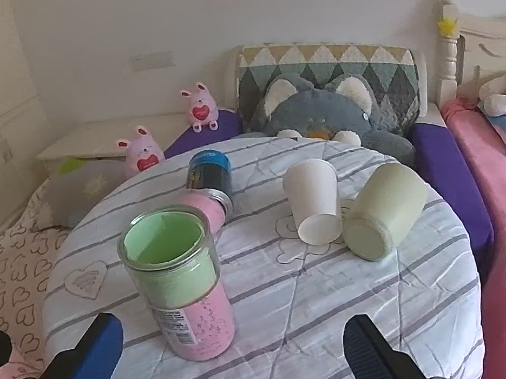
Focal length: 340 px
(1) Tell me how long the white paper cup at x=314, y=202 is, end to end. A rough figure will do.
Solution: 4 in
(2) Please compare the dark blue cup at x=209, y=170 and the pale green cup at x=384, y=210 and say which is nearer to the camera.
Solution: the pale green cup
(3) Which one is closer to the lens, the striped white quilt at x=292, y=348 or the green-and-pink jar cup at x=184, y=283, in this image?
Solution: the green-and-pink jar cup
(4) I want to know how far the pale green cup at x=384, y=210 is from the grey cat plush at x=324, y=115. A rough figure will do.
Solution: 29 in
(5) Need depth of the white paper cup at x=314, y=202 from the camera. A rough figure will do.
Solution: 14 in
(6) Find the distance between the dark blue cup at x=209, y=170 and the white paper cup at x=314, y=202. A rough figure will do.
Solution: 6 in
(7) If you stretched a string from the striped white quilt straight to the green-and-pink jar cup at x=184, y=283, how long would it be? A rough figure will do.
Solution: 5 in
